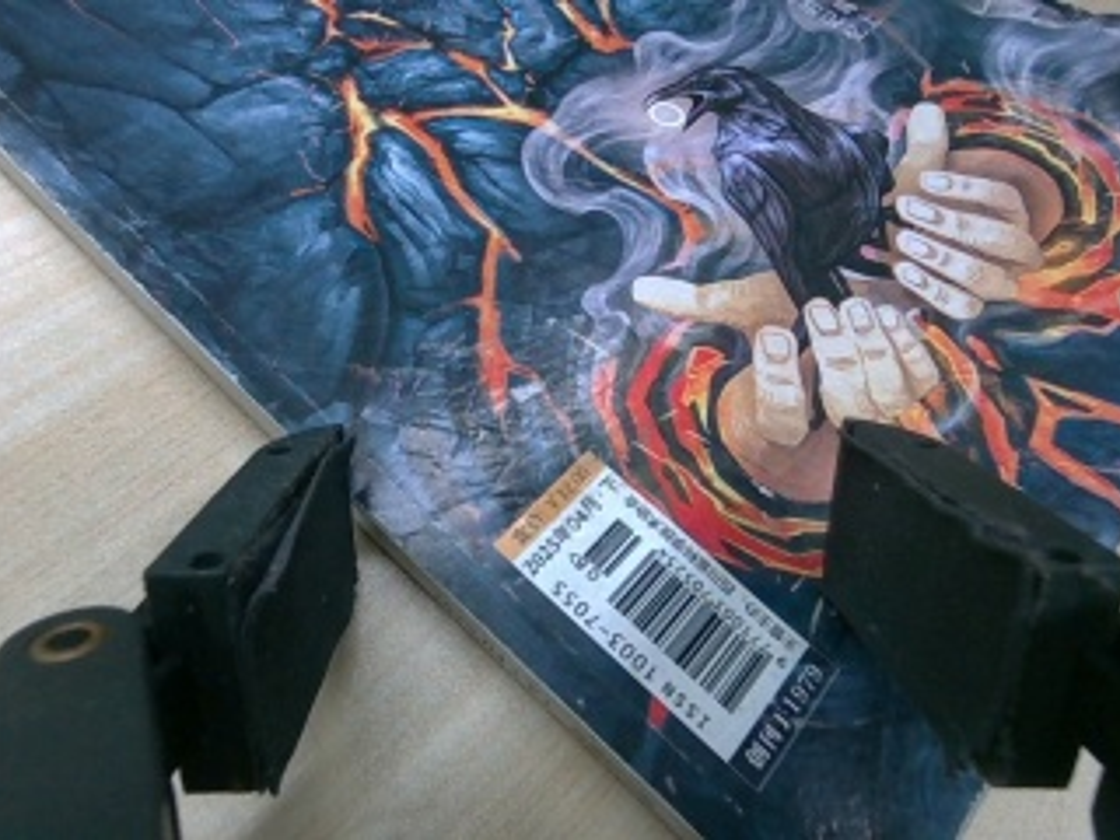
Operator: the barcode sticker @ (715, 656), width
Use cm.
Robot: approx. 1.8 centimeters
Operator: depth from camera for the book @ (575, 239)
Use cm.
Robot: approx. 12.0 centimeters
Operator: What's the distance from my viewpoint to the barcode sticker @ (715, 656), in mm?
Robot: approx. 89 millimeters
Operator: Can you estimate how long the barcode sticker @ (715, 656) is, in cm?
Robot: approx. 4.0 centimeters
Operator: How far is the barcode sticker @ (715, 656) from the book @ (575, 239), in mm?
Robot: approx. 66 millimeters
